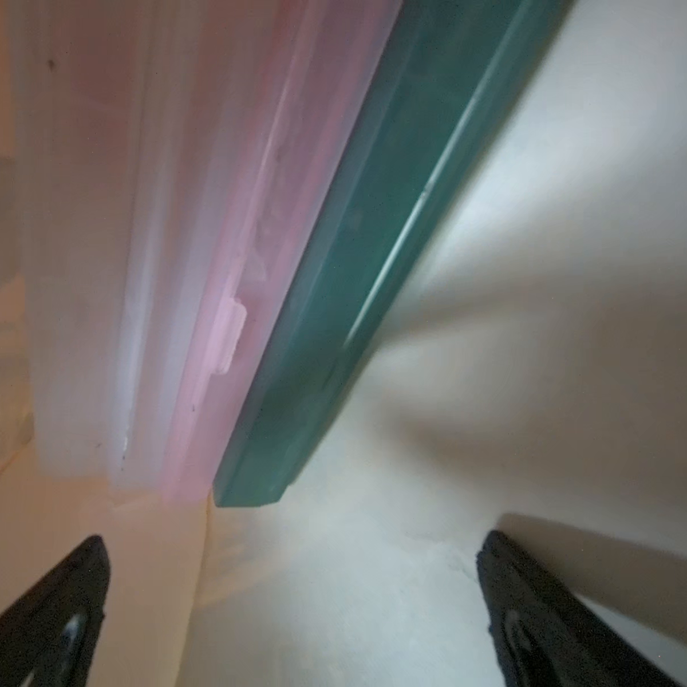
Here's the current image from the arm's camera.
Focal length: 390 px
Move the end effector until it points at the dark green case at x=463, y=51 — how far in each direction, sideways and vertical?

Right: 2.9 cm, up: 9.9 cm.

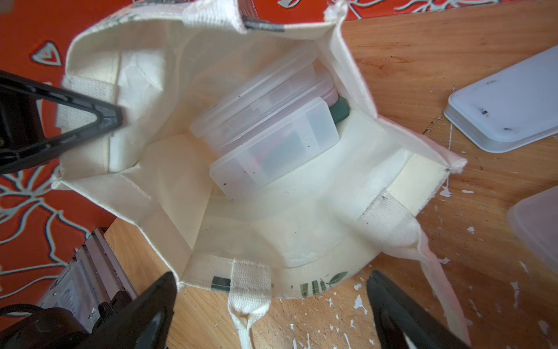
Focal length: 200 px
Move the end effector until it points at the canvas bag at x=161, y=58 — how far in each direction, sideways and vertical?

Left: 9.5 cm, up: 9.2 cm.

